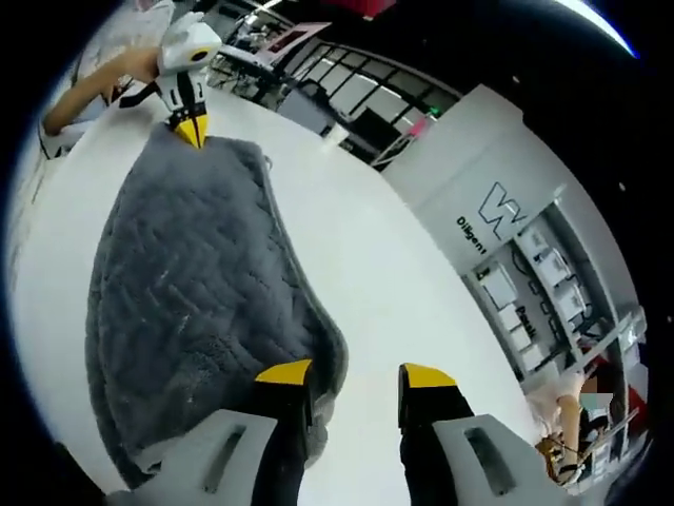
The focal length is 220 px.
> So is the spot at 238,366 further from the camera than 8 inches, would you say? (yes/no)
No.
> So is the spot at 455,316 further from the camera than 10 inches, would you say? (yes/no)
Yes.
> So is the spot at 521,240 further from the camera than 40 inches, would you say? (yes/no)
Yes.
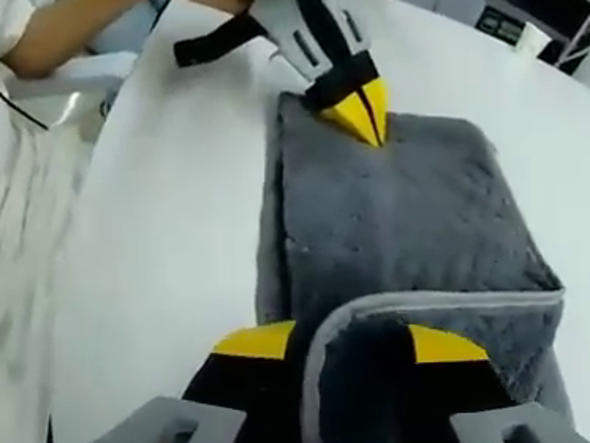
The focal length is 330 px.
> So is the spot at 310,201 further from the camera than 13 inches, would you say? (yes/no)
No.
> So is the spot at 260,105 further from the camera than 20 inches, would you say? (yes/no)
No.
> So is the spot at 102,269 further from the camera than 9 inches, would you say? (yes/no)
No.
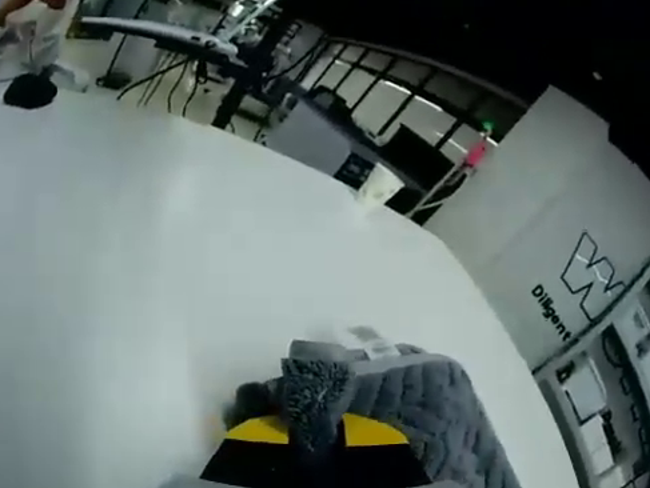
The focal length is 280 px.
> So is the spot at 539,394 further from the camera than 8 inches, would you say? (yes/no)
Yes.
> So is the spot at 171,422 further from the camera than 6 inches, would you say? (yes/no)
No.
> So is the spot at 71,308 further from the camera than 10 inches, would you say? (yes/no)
No.
